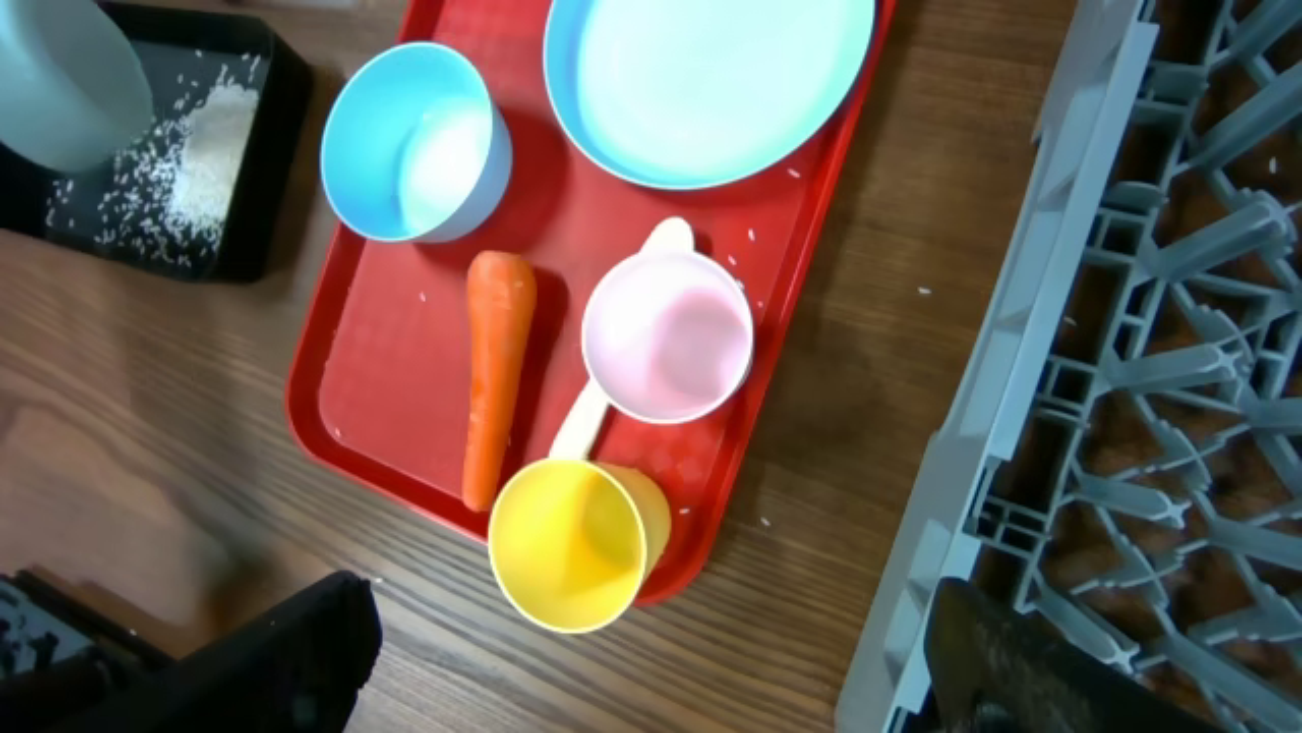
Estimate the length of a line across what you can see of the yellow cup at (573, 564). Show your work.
Physical span: about 7.7 cm
Opposite edges: (562, 632), (590, 464)
Span in pixels = sqrt((590 - 562)^2 + (632 - 464)^2) = 170 px
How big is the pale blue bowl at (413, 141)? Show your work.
Physical span: about 11.6 cm
Opposite edges: (416, 43), (416, 239)
Span in pixels = 239 - 43 = 196 px
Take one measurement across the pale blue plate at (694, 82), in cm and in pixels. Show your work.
Physical span: about 16.6 cm
Opposite edges: (550, 94), (845, 94)
Span in pixels = 845 - 550 = 295 px
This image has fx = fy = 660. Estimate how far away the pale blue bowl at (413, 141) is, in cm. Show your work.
Distance from the camera = focal length * physical span / span in pixels = 660 * 11.6 / 196 = 39.1 cm
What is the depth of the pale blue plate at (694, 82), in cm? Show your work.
Distance from the camera = focal length * physical span / span in pixels = 660 * 16.6 / 295 = 37.1 cm
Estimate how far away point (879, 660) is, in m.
0.279
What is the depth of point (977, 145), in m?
0.334
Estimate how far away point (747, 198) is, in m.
0.364
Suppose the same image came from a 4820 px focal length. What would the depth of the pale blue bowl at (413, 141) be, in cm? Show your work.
Distance from the camera = focal length * physical span / span in pixels = 4820 * 11.6 / 196 = 285.3 cm
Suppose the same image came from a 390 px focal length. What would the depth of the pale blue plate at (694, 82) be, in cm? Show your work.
Distance from the camera = focal length * physical span / span in pixels = 390 * 16.6 / 295 = 21.9 cm
